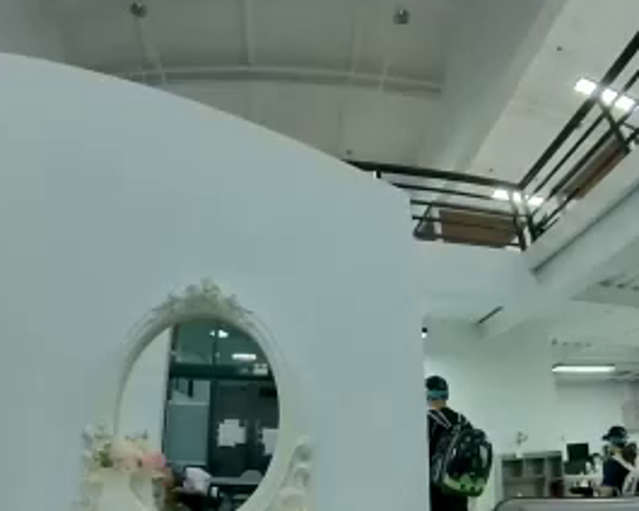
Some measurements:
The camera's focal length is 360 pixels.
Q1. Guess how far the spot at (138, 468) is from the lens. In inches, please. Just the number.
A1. 29

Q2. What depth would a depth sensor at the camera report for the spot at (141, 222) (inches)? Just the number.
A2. 46

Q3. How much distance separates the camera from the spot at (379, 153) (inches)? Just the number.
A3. 229

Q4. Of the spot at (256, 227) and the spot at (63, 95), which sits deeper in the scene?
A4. spot at (63, 95)

